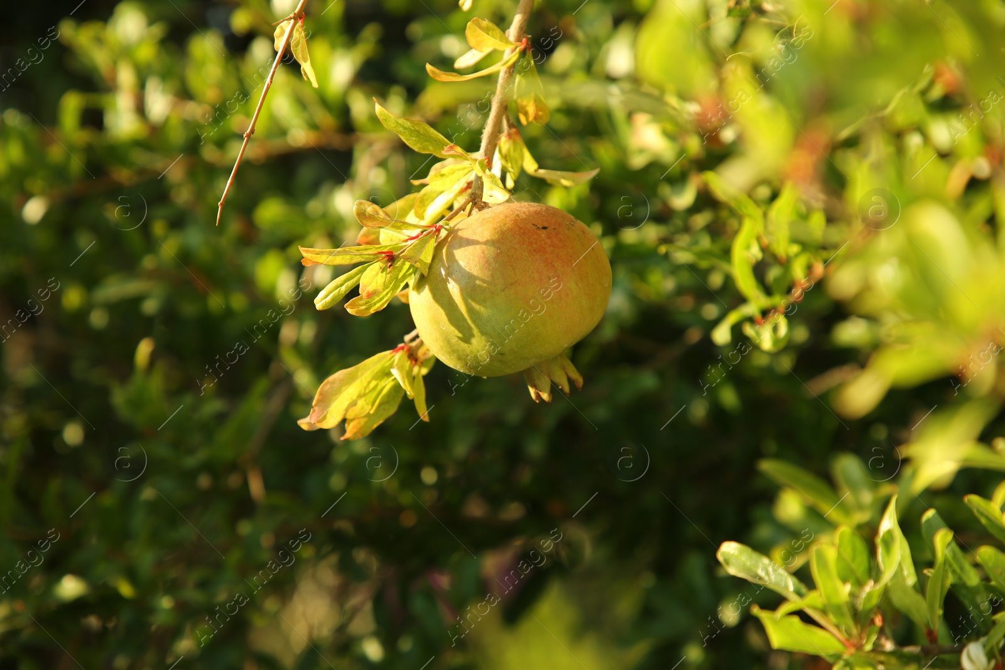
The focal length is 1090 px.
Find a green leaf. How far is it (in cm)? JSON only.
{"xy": [938, 579], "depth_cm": 44.4}
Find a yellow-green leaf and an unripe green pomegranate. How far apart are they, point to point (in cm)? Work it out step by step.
Yellow-green leaf: pixel (345, 254), depth ≈ 40.6 cm
Unripe green pomegranate: pixel (514, 293), depth ≈ 39.9 cm
Difference in the image plane ≈ 6.4 cm
Depth difference = 40.6 − 39.9 = 0.7 cm
Total distance = √(difference in the image plane² + depth difference²) = √(6.4² + 0.7²) = 6.4 cm
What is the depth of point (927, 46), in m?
0.27
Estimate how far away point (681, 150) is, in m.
0.60
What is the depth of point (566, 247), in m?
0.41
